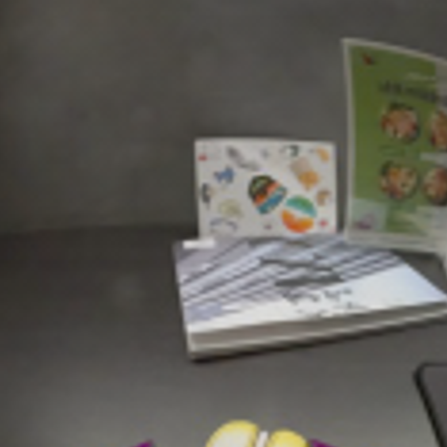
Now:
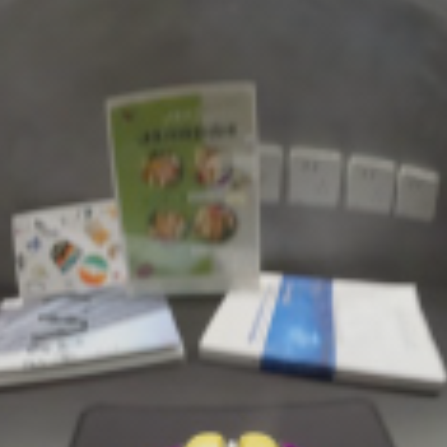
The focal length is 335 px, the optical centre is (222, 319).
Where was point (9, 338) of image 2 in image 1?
[235, 284]
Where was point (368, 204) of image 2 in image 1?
out of view
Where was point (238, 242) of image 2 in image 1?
out of view
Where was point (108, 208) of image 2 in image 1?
[319, 149]
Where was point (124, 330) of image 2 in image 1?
[383, 282]
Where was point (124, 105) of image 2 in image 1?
[364, 48]
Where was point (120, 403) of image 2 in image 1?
[433, 359]
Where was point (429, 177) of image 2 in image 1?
out of view
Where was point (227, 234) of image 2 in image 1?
out of view
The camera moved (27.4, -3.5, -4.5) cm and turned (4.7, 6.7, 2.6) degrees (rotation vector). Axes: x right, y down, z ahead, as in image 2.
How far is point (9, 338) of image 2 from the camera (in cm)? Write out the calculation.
Match in image 1: (235, 284)
Lens distortion: too large to triangulate
Depth by eye: about 40.6 cm
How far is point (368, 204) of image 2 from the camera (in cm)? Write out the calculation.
Match in image 1: out of view, so can't triangulate
Depth by eye: about 52.1 cm
